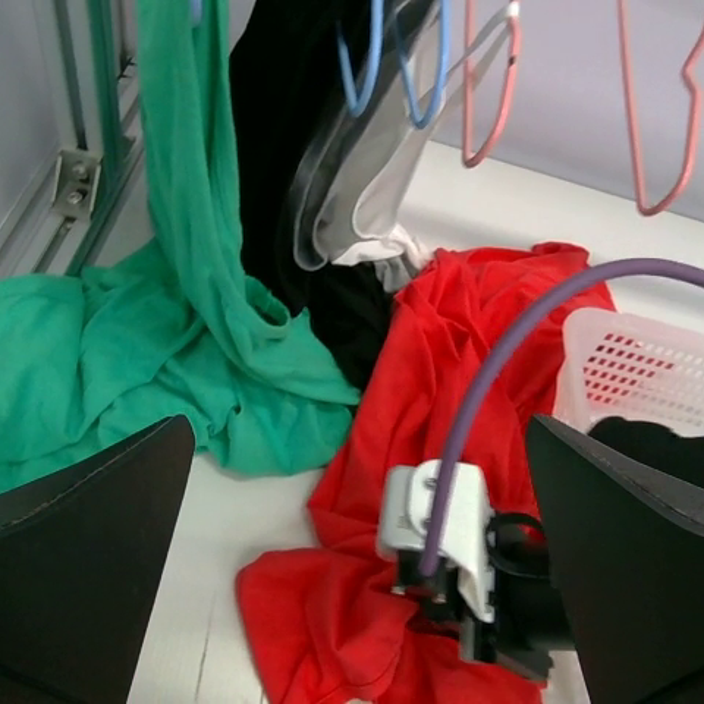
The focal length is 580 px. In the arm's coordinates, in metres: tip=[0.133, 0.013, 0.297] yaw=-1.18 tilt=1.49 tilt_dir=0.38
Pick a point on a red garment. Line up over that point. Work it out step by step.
Red garment: pixel (333, 638)
Spot straight below the gripper: (259, 626)
Error right in the image ≈ 0.046 m
Error up in the image ≈ -0.009 m
Image right, in the arm's axes = (cos(yaw), sin(yaw)) = (cos(-1.18), sin(-1.18)) = (0.381, -0.925)
Image up, in the arm's axes = (-sin(yaw), cos(yaw)) = (0.925, 0.381)
Move = error right × image right + error up × image up = 0.046 × (0.381, -0.925) + (-0.009) × (0.925, 0.381) = (0.009, -0.046) m
New position = tip + move = (0.133, 0.013) + (0.009, -0.046) = (0.142, -0.033) m
Distance to move = √(0.009² + (-0.046)²) = 0.047 m
Lined up to begin with (within 0.02 m)? 0.047 ≥ 0.02, so no
